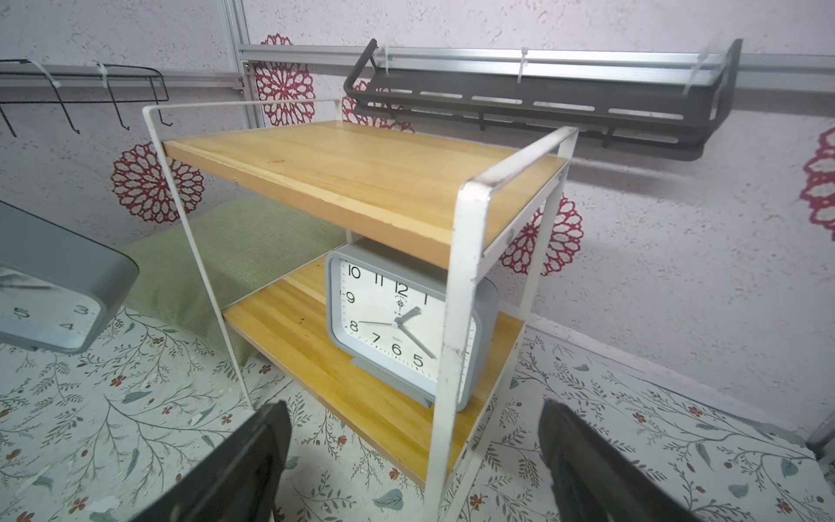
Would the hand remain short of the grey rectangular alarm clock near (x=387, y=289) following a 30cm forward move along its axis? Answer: Nope.
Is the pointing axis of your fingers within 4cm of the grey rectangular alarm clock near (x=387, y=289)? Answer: Nope.
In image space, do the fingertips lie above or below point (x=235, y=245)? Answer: Below.
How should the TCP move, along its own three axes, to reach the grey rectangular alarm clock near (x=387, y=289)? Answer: Left 2.5cm; down 4.6cm; forward 14.7cm.
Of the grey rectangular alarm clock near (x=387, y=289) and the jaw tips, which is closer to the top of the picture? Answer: The grey rectangular alarm clock near (x=387, y=289).
